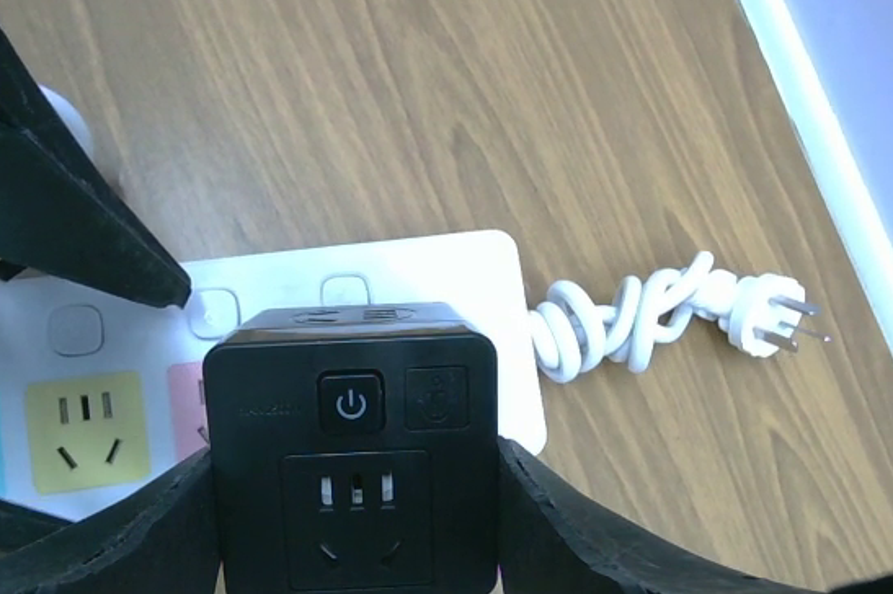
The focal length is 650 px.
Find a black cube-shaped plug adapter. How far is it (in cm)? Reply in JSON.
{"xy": [353, 413], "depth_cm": 12.6}
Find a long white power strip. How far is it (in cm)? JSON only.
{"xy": [44, 394], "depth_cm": 19.1}
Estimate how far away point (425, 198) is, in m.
0.246
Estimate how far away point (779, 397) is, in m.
0.262
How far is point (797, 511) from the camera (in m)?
0.259
